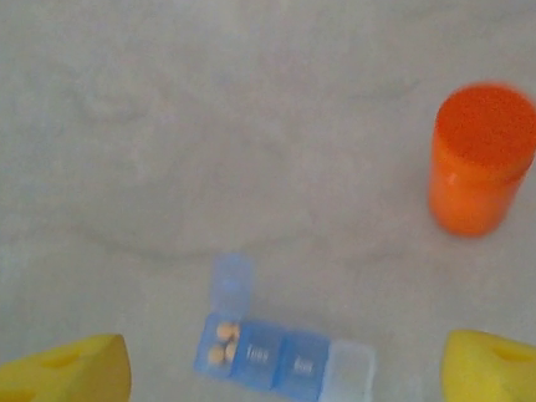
From the wrist camera's view, which side of the orange cylindrical bottle at (483, 158) faces toward the gripper: right or left?
a) left
b) right
Answer: a) left
To centre the orange cylindrical bottle at (483, 158) in the photo, should the camera be panned right or left?
a) right
b) left
Answer: a) right
